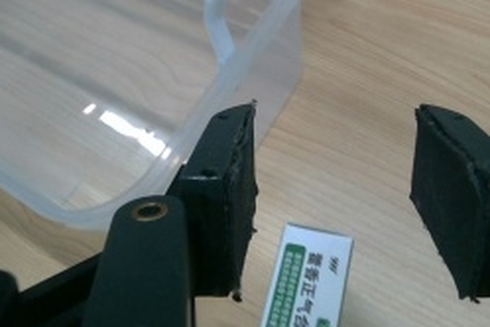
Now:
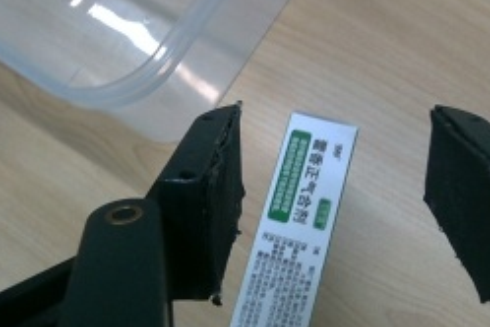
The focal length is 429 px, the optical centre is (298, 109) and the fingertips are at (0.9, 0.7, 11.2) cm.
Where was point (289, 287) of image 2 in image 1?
out of view
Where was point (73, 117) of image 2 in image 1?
[71, 233]
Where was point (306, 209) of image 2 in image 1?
out of view
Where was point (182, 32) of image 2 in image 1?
[180, 142]
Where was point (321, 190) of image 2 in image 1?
[318, 308]
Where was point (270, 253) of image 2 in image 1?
out of view
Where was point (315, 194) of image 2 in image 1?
[312, 313]
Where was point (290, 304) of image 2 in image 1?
out of view
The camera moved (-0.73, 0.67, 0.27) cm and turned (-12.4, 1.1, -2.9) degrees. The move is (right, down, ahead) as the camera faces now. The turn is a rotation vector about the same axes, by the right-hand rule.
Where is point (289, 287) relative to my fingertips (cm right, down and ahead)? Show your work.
Same point in image 1: out of view, so can't triangulate
Depth by eye ≈ 15.4 cm
Right of the camera = (x - centre x) * depth / focal length = (289 - 298) * 15.4 / 429 = -0.3 cm
Down from the camera = (y - centre y) * depth / focal length = (287 - 109) * 15.4 / 429 = 6.4 cm
From the fingertips = (right, down, depth) - fingertips = (-0.3, 6.4, 15.4) - (0.9, 0.7, 11.2) = (-1.2, 5.7, 4.2) cm
Would the fingertips close on that exact spot? no
